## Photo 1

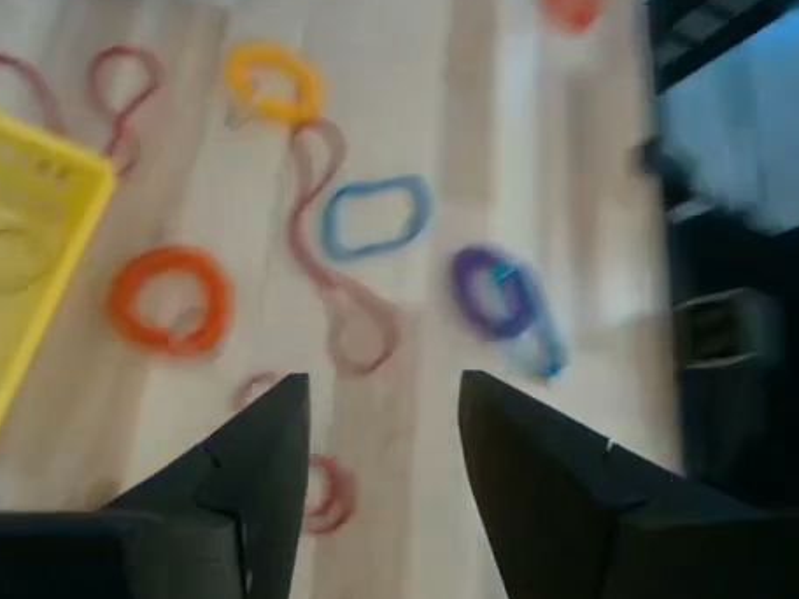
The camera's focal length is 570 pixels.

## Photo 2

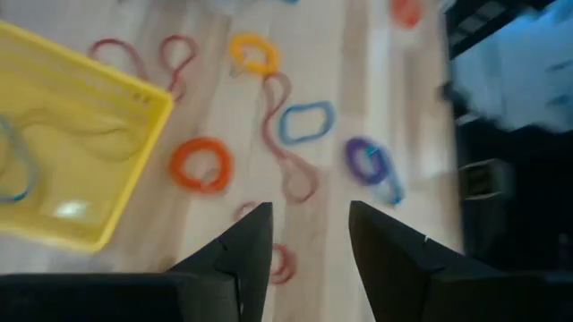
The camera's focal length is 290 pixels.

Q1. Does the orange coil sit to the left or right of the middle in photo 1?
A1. Left

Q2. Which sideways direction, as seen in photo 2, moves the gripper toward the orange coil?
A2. Left

